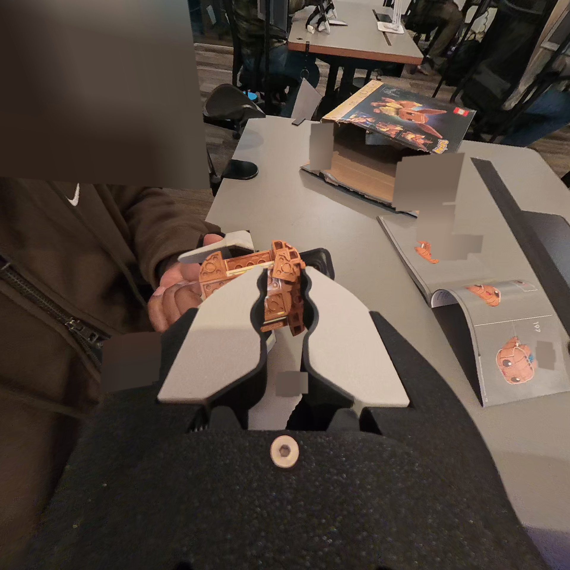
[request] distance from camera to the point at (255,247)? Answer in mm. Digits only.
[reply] 393
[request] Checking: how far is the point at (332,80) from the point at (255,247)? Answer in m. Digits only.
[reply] 2.609
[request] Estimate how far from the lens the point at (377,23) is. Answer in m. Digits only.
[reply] 1.641
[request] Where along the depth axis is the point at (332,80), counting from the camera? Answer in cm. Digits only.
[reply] 220.0
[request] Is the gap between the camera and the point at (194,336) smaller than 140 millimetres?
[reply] yes
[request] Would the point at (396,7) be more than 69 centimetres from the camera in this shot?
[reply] yes
